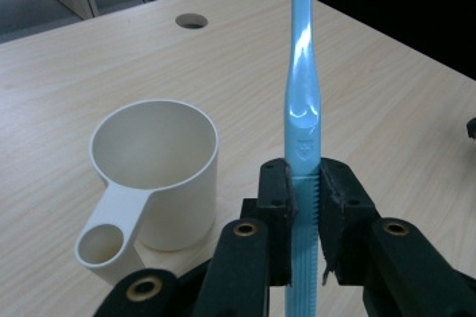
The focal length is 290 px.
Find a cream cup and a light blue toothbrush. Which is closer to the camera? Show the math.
Cream cup: pixel (155, 167), depth ≈ 23.4 cm
Light blue toothbrush: pixel (302, 101), depth ≈ 9.3 cm
Depths: 9.3 < 23.4
Closer to the camera: light blue toothbrush
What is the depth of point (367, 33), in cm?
52.6
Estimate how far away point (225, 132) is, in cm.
32.4
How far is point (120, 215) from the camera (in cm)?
14.6
